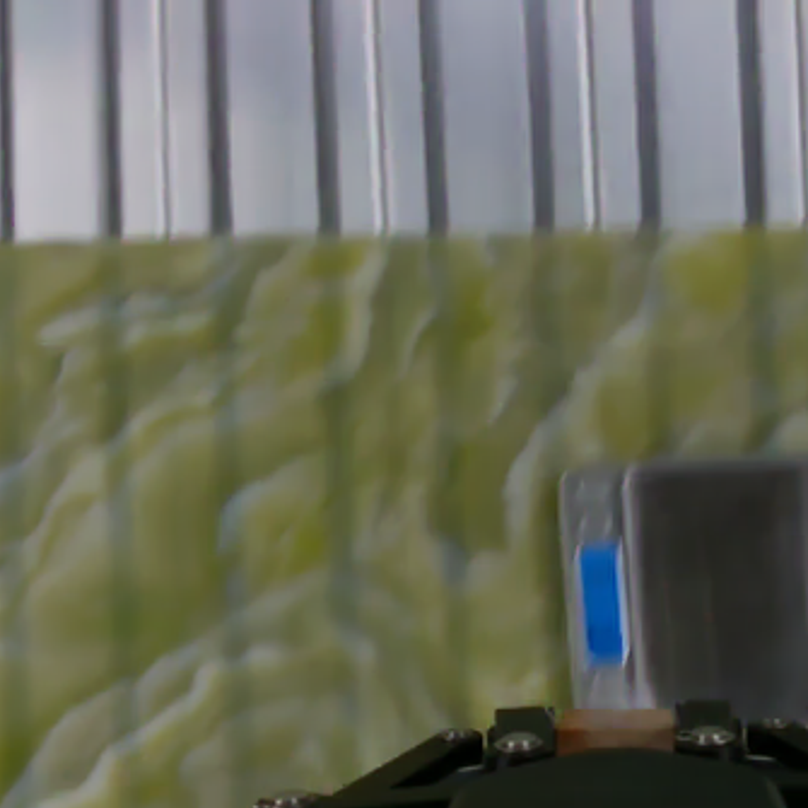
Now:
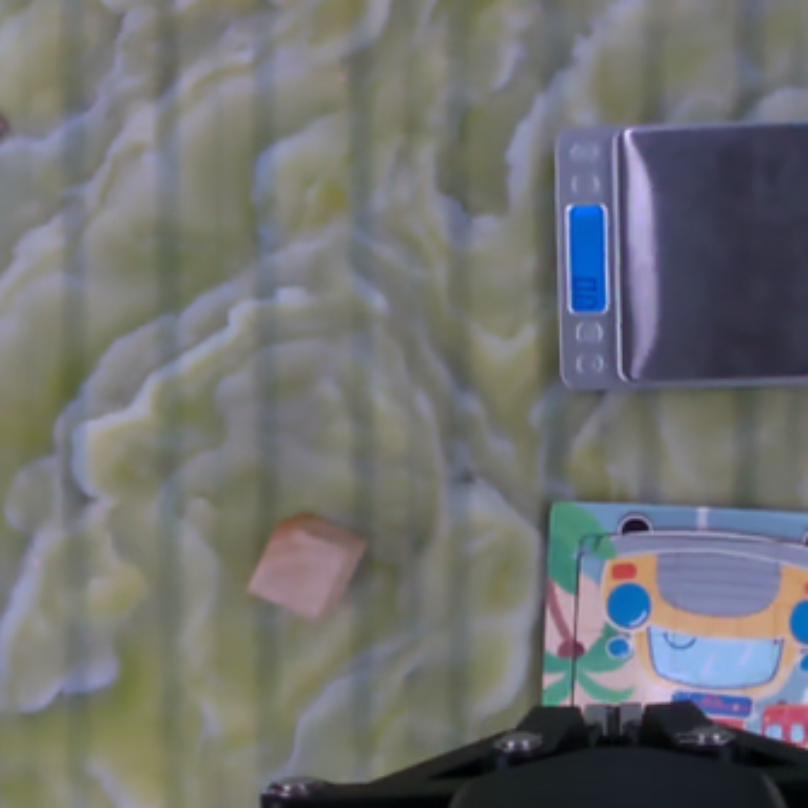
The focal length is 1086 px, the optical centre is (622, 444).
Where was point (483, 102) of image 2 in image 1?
[475, 438]
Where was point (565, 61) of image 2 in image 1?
[564, 392]
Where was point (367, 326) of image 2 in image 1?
[350, 692]
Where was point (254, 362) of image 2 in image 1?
[225, 731]
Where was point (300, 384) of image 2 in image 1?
[274, 762]
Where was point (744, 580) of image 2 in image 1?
out of view
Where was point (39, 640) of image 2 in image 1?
out of view
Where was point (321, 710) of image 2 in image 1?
out of view
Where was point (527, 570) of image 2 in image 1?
out of view
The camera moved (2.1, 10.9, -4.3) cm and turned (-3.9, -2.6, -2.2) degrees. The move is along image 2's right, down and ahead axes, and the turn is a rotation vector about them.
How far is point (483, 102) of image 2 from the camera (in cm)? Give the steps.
Match in image 1: (475, 438)
Lens distortion: small
Corrected for the turn = (475, 438) rotated by (3.9, 2.6, 2.2) degrees = (526, 359)
Disparity in y = 359 − 102 = 257 px
Pixels from centre = 359 − 444 = -85 px
Depth = (focal length × move down − pixels from centre × move ahead) / disparity = (1086 × 10.9 − (-85) × (-4.3)) / 257 = (11837.4 − 365.5) / 257 = 11471.9 / 257 = 44.6 cm
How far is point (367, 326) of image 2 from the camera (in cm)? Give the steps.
Match in image 1: (350, 692)
Lens distortion: small
Corrected for the turn = (350, 692) rotated by (3.9, 2.6, 2.2) degrees = (397, 604)
Disparity in y = 604 − 326 = 278 px
Pixels from centre = 604 − 444 = 160 px
Depth = (focal length × move down − pixels from centre × move ahead) / disparity = (1086 × 10.9 − 160 × (-4.3)) / 278 = (11837.4 − (-688)) / 278 = 12525.4 / 278 = 45.1 cm
